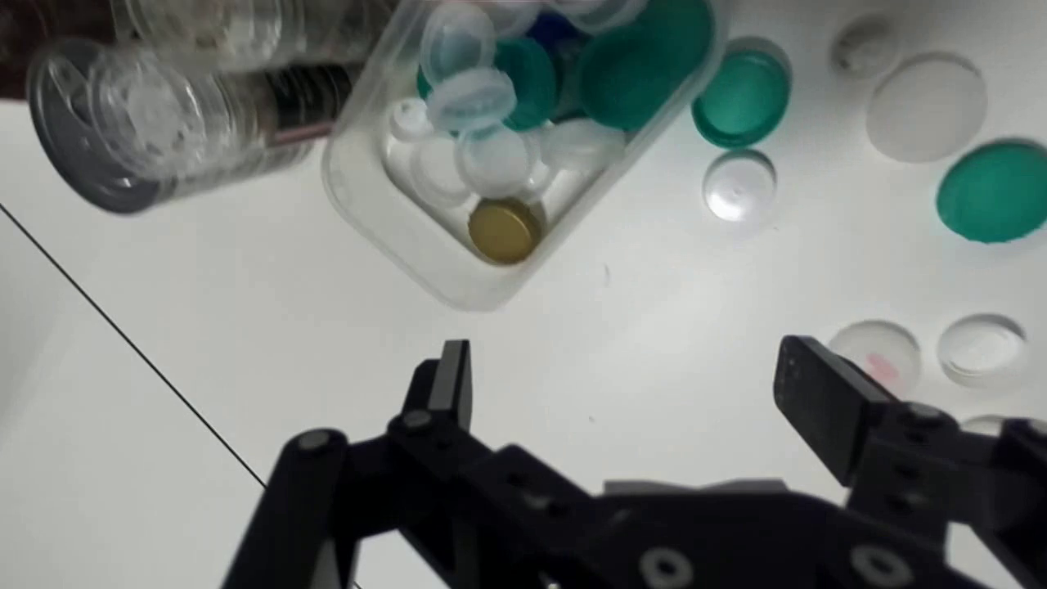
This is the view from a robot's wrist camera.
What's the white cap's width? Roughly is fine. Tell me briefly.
32 millimeters wide.

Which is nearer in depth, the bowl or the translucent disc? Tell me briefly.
The translucent disc is closest.

